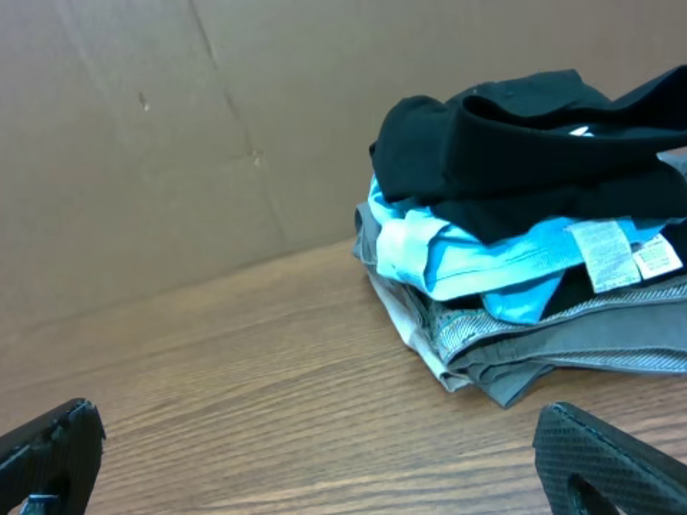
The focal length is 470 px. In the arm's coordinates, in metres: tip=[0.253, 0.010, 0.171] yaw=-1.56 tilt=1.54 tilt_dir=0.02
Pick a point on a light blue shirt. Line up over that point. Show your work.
Light blue shirt: pixel (431, 256)
Going straight down, the gripper lands: below the picture
Offset right in the picture ≈ 0.051 m
Offset up in the picture ≈ 0.208 m
Picture right, in the arm's axes = (cos(yaw), sin(yaw)) = (cos(-1.56), sin(-1.56)) = (0.011, -1.000)
Picture up, in the arm's axes = (-sin(yaw), cos(yaw)) = (1.000, 0.011)
Move = offset right · picture right + offset up · picture up = 0.051 · (0.011, -1.000) + 0.208 · (1.000, 0.011) = (0.209, -0.049) m
New position = tip + move = (0.253, 0.010) + (0.209, -0.049) = (0.462, -0.039) m
Distance to move = √(0.209² + (-0.049)²) = 0.215 m
Already lined up (within 0.02 m)? 0.215 ≥ 0.02, so no
